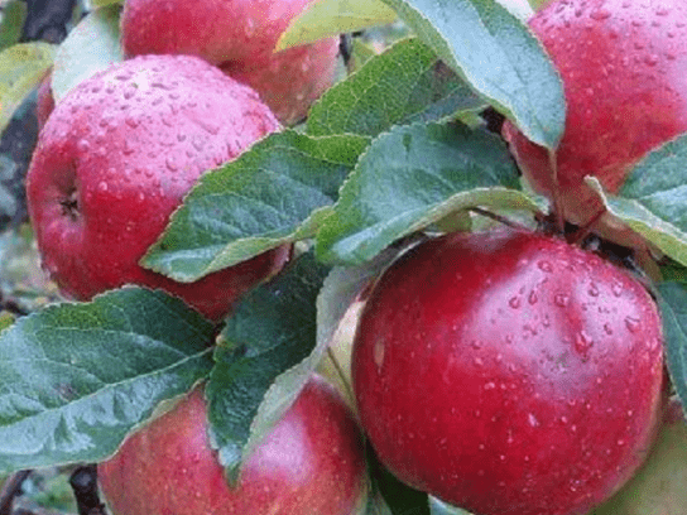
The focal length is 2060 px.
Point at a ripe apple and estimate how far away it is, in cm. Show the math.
Position in the image: (509, 374)
Opposite edges: (360, 323), (656, 424)
Apparent size = sqrt((656 - 360)^2 + (424 - 323)^2) = 313 px
Actual size ≈ 7.2 cm
Distance = focal length * actual size / apparent size = 2060 * 7.2 / 313 = 47.4 cm
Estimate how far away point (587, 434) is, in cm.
47.5
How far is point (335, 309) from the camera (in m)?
0.49
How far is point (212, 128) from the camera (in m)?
0.50
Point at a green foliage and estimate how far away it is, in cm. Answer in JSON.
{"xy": [78, 379], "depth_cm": 49.5}
